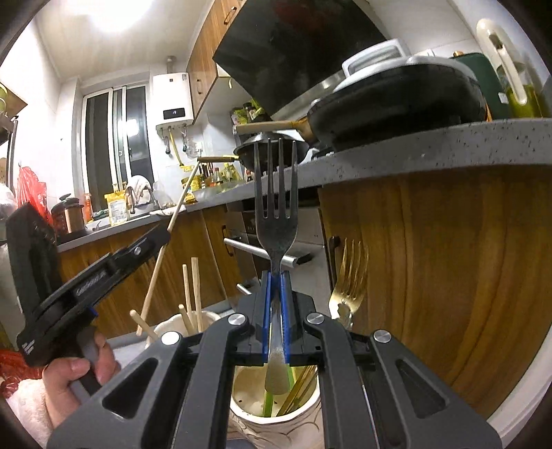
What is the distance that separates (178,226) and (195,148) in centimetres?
87.2

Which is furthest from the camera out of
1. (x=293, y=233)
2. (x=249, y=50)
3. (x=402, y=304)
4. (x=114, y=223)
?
(x=114, y=223)

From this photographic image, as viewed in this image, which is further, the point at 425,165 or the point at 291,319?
the point at 425,165

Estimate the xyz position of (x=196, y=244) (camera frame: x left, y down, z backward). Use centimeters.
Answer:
(49.1, 11.4, -129.7)

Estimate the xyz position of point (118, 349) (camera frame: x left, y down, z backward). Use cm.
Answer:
(108.5, 86.2, -100.4)

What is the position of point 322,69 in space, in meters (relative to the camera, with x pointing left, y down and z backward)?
(-0.225, -0.715, -0.760)

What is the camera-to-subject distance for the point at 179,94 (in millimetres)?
1498

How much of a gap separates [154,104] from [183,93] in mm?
287

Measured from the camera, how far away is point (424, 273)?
0.234m

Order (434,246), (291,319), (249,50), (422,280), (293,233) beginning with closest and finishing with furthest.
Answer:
(291,319) < (293,233) < (434,246) < (422,280) < (249,50)

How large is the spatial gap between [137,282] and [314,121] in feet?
4.337

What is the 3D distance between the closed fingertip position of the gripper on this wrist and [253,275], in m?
0.704

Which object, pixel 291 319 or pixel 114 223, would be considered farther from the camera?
pixel 114 223

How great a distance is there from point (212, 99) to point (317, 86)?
0.848 m

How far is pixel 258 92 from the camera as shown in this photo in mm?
1093

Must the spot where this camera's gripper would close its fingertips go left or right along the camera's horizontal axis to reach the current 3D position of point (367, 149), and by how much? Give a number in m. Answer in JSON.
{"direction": "right", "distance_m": 0.120}

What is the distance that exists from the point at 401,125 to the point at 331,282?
0.327 meters

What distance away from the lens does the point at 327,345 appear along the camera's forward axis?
0.205 ft

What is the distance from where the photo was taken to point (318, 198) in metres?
0.425

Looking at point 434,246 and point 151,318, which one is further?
point 151,318

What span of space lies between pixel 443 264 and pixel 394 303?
11.6 cm

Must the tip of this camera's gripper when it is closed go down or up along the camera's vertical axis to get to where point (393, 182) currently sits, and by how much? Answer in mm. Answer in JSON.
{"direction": "up", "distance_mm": 95}

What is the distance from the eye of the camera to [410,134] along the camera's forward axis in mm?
185

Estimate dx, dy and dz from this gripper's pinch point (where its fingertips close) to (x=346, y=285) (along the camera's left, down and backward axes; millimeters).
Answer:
(-54, 7, -18)

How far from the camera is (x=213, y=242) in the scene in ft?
4.326

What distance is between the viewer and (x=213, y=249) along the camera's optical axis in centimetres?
132.5

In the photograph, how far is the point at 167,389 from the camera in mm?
45
